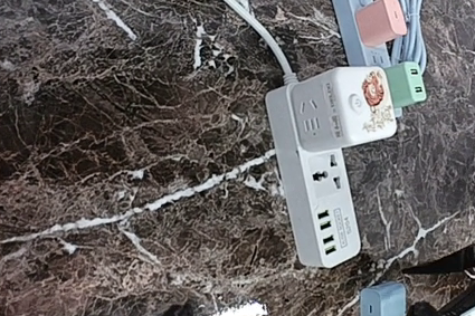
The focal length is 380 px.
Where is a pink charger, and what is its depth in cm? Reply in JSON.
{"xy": [380, 20], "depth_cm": 36.7}
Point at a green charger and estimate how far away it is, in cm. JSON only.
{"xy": [406, 78], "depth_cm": 35.5}
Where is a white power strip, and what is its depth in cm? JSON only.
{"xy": [335, 109], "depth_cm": 26.7}
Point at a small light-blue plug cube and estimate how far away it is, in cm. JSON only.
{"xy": [383, 302], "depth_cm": 33.8}
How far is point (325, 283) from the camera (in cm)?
33.4
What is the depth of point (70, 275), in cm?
20.8
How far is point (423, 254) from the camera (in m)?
0.434
